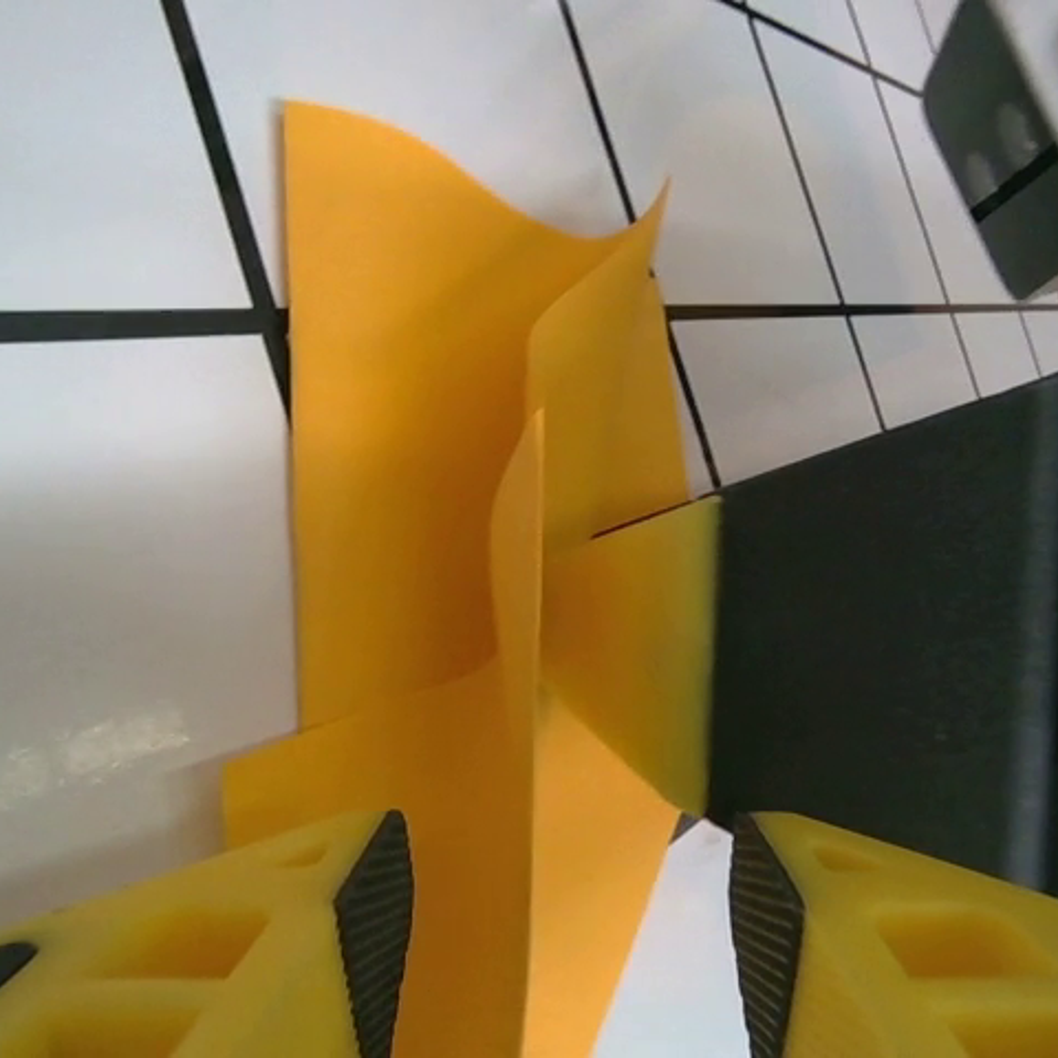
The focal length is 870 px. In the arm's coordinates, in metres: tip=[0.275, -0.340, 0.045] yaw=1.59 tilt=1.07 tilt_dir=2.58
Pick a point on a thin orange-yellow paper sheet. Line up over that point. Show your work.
Thin orange-yellow paper sheet: pixel (486, 419)
Where the gripper would land: (375, 853)
Offset right in the image ≈ 0.013 m
Offset up in the image ≈ 0.071 m
Image right, in the arm's axes = (cos(yaw), sin(yaw)) = (cos(1.59), sin(1.59)) = (-0.019, 1.000)
Image up, in the arm's axes = (-sin(yaw), cos(yaw)) = (-1.000, -0.019)
Move = offset right * image right + offset up * image up = 0.013 * (-0.019, 1.000) + 0.071 * (-1.000, -0.019) = (-0.071, 0.012) m
Target = tip + move = (0.275, -0.340) + (-0.071, 0.012) = (0.204, -0.328) m
Distance to move = sqrt((-0.071)^2 + 0.012^2) = 0.072 m
Lined up already (within 0.02 m)? 0.072 >= 0.02, so no
